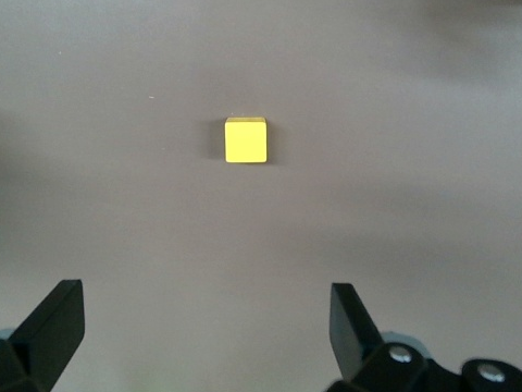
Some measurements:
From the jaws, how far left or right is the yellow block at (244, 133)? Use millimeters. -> Right: 21 millimeters
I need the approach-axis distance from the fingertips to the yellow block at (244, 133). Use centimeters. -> 35.1 centimeters
